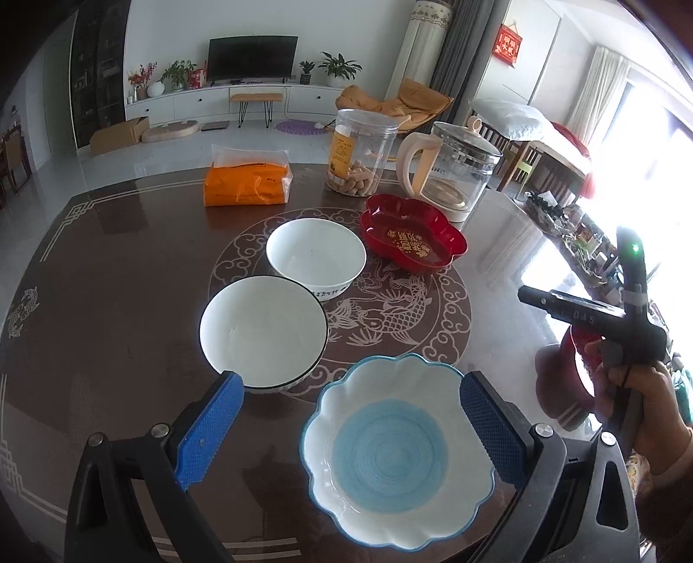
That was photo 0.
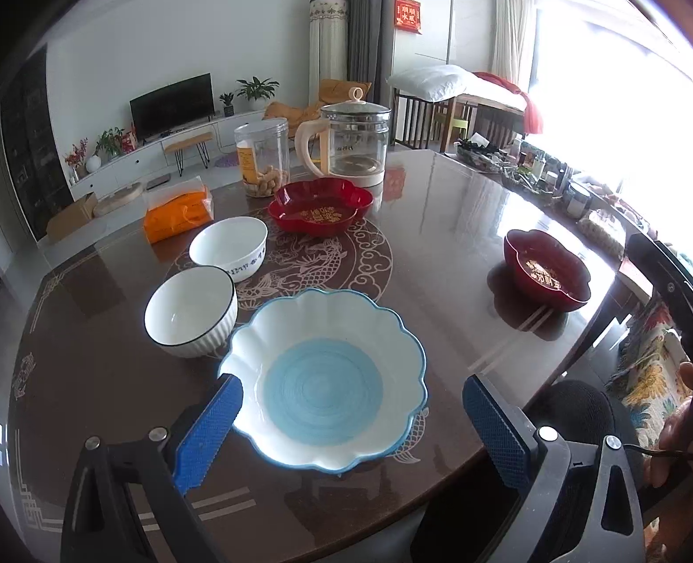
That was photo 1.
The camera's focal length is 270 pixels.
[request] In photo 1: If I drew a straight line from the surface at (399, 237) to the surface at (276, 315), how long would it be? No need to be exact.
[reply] 0.26m
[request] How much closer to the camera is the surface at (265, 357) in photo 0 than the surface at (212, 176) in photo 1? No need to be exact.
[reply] 1.72m
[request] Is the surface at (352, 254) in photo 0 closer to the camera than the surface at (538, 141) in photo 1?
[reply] yes
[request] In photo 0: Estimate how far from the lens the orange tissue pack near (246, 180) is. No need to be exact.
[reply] 0.37m
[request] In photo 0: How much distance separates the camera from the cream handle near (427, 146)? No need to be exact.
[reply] 0.41m
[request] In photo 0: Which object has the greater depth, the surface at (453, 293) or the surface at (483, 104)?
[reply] the surface at (483, 104)
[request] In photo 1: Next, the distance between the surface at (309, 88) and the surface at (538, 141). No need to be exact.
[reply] 2.49m
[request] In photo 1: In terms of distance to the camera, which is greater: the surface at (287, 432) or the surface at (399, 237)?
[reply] the surface at (399, 237)
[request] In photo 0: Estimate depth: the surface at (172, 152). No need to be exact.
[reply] 1.50m
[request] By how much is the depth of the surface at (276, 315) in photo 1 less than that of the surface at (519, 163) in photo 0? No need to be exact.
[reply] 1.40m
